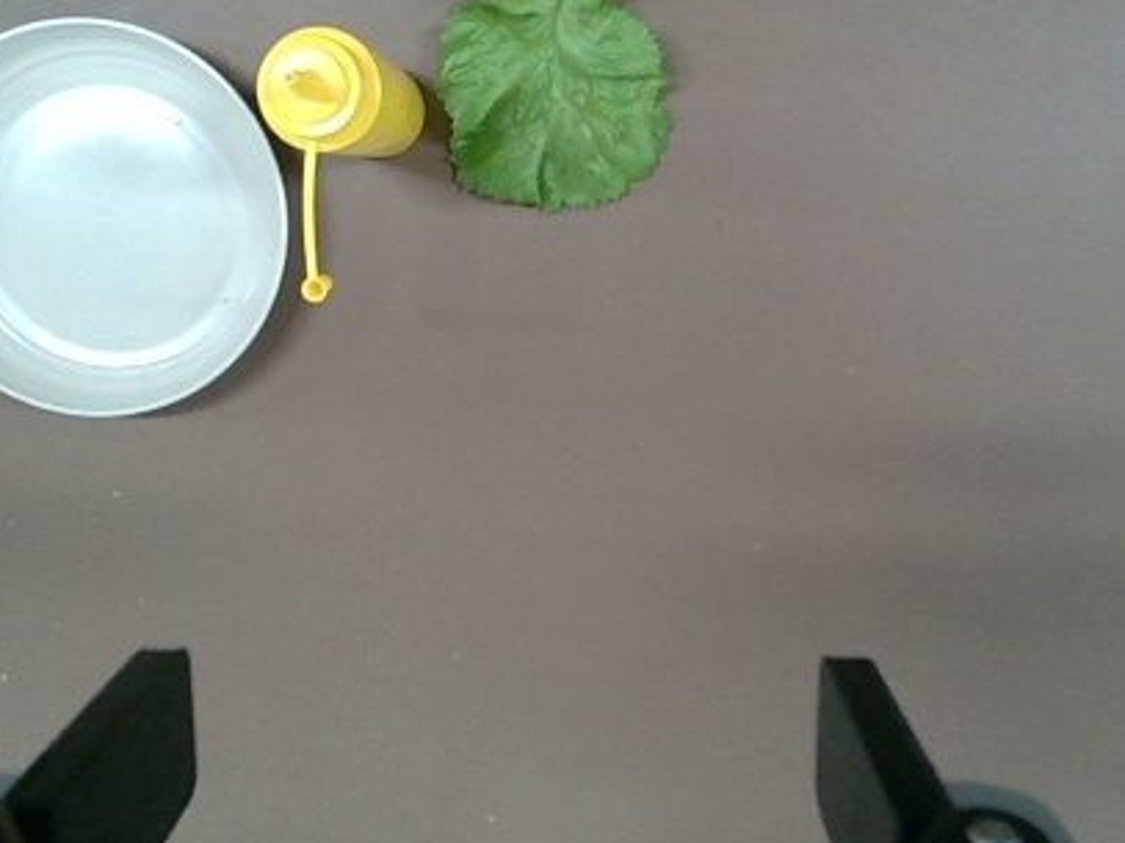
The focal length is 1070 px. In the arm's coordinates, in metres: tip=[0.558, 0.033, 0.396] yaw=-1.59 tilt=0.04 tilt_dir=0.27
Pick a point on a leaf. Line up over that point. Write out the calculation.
Leaf: at (551, 78)
Spot straight below the gripper: (565, 344)
Gap right in the image ≈ -0.005 m
Gap up in the image ≈ 0.136 m
Image right, in the arm's axes = (cos(yaw), sin(yaw)) = (cos(-1.59), sin(-1.59)) = (-0.019, -1.000)
Image up, in the arm's axes = (-sin(yaw), cos(yaw)) = (1.000, -0.019)
Move = gap right · image right + gap up · image up = -0.005 · (-0.019, -1.000) + 0.136 · (1.000, -0.019) = (0.136, 0.002) m
New position = tip + move = (0.558, 0.033) + (0.136, 0.002) = (0.694, 0.035) m
Distance to move = √(0.136² + 0.002²) = 0.136 m
Lined up before moving (within 0.02 m)? 0.136 ≥ 0.02, so no
